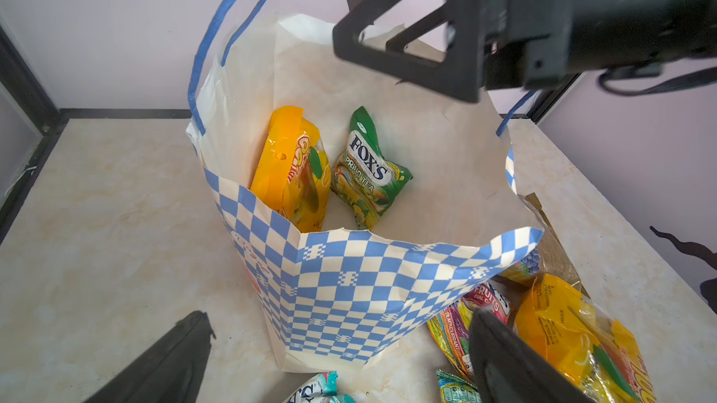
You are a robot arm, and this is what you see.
By how much, and which way, is the tall blue-checked paper bag at (363, 277) off to the side of the gripper? Answer in cm.
That's 1.8 cm to the right.
Fingertips to the crinkly yellow-orange packet at (288, 169), what's the distance? Answer in cm.
25.2 cm.
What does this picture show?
It shows a robot gripper's view of a pale table, where a checked paper bag holds a yellow-orange packet and a green Fox's packet, other colourful packets lie nearby, and a dark mechanical part hangs over the top right.
camera to the tall blue-checked paper bag at (363, 277) distance pls
Answer in cm.
It's about 16.1 cm away.
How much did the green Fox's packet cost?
I can't tell what the green Fox's packet cost, because no price can be seen in the photo.
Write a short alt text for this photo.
An open blue-and-white checked paper bag with two snack packets inside stands on a pale tabletop, with more packets lying around it.
